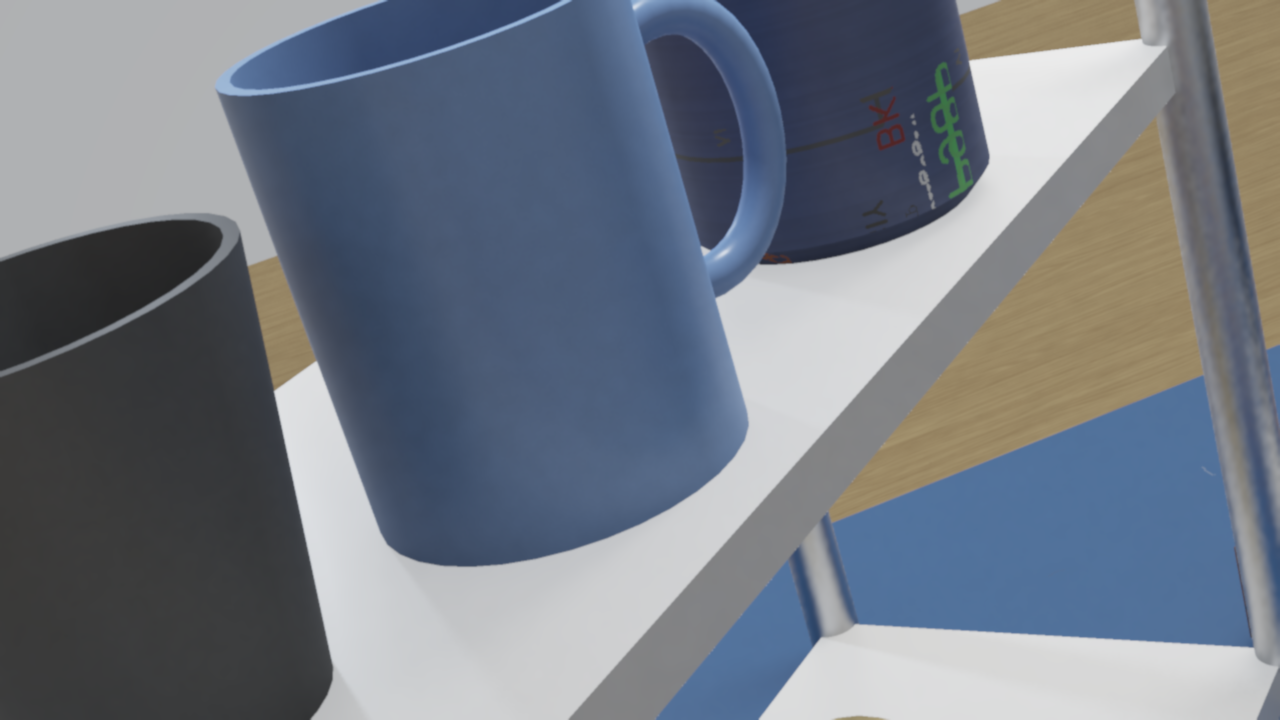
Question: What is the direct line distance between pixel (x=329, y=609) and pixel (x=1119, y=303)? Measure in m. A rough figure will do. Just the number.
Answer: 2.96

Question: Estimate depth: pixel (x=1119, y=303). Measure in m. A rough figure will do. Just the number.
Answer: 3.20

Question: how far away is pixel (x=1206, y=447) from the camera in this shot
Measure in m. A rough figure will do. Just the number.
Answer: 0.85

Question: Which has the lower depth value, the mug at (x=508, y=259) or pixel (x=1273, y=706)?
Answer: mug at (x=508, y=259)

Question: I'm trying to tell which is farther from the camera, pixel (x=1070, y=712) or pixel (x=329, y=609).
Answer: pixel (x=1070, y=712)

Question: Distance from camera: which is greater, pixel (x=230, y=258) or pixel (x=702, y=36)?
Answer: pixel (x=702, y=36)

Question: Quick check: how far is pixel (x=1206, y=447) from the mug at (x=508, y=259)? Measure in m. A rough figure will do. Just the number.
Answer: 0.57

